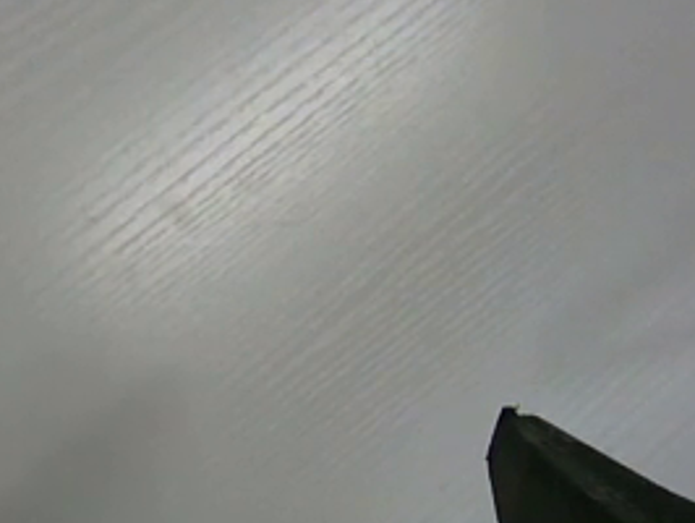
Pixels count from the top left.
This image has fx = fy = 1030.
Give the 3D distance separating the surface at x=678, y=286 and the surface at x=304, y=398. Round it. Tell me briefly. Somewhere around 14 cm.
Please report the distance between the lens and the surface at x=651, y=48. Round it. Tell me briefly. That's 35 cm.
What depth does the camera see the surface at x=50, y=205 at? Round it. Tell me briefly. Depth: 29 cm.
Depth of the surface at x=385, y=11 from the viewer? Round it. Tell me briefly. Its depth is about 32 cm.
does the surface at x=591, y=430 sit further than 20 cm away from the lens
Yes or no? Yes.
